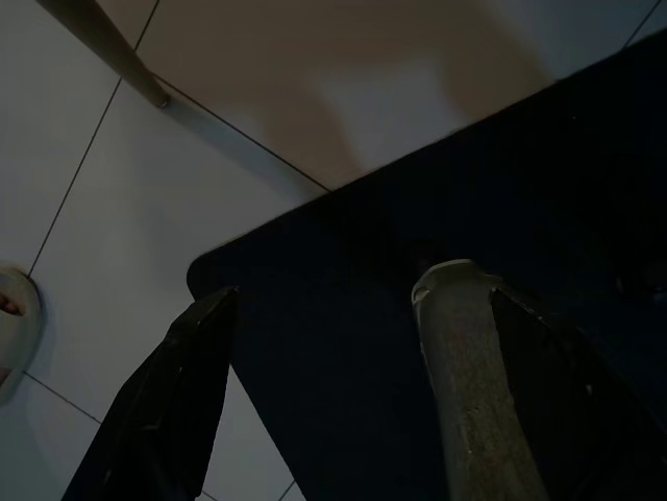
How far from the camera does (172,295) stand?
57.8cm

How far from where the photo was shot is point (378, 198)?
21.76 inches

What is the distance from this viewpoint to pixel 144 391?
7.0 cm

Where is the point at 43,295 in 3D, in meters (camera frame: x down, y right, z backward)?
(0.064, -0.423, -0.587)

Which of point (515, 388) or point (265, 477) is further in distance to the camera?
point (265, 477)

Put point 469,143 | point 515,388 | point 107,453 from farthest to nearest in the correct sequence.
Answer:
point 469,143, point 515,388, point 107,453

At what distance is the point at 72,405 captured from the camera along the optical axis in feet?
1.98

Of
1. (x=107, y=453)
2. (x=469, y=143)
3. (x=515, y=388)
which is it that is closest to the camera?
(x=107, y=453)

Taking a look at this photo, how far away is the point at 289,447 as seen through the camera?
0.61 meters

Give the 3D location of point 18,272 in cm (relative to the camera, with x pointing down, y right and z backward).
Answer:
(3.0, -44.4, -56.8)

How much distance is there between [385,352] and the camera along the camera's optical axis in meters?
0.58

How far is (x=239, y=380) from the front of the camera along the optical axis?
1.962 feet

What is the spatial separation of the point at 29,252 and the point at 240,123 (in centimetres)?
35.6

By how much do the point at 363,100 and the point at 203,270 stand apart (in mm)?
316

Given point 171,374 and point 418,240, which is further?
point 418,240

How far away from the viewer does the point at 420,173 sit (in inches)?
21.43

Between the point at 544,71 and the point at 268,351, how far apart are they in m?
0.52

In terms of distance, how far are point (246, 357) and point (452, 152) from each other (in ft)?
1.31

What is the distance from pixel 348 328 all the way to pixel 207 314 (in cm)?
50.4

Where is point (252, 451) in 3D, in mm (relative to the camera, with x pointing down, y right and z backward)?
(296, -124, -608)

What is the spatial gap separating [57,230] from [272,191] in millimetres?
311

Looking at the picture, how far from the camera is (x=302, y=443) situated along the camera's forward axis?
0.61m
